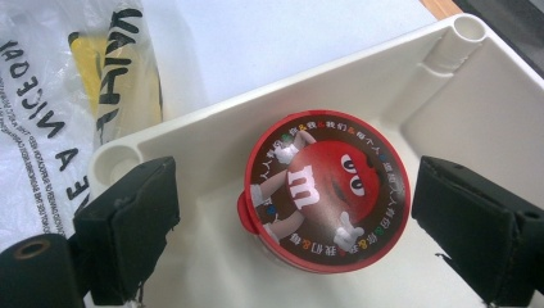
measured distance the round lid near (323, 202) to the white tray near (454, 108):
11.7 cm
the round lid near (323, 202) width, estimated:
6.2 cm
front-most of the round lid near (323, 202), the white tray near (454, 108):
the round lid
